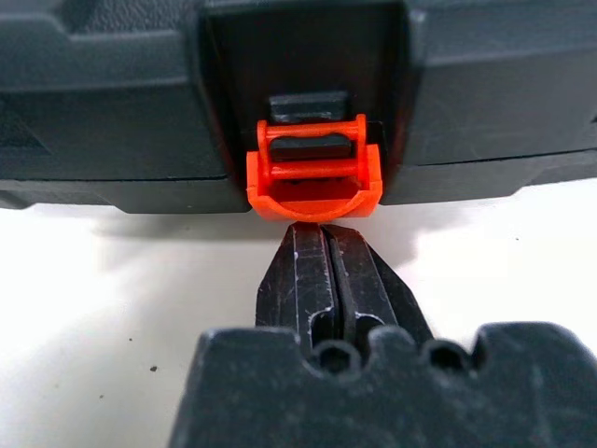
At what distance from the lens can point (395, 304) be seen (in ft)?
0.211

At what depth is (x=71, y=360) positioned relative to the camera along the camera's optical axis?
9.9 cm

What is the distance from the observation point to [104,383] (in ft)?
0.313

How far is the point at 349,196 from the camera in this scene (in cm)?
7.4

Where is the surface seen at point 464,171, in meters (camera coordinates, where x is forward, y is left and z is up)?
(0.073, -0.033, 0.010)

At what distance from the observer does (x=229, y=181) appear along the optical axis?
0.077 meters

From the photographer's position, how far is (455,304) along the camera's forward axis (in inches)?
3.82

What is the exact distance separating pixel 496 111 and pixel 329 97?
0.027m

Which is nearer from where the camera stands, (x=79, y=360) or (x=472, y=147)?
(x=472, y=147)

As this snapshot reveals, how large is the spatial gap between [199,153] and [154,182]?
1.4 centimetres

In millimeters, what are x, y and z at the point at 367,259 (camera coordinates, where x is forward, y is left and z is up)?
(73, -14, -7)

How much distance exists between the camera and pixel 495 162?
70 mm

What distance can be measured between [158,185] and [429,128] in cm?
5.3

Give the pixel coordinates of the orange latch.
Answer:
(315,180)

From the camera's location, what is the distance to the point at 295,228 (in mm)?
84

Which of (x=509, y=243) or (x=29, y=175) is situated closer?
(x=29, y=175)

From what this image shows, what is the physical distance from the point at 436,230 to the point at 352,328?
57 millimetres
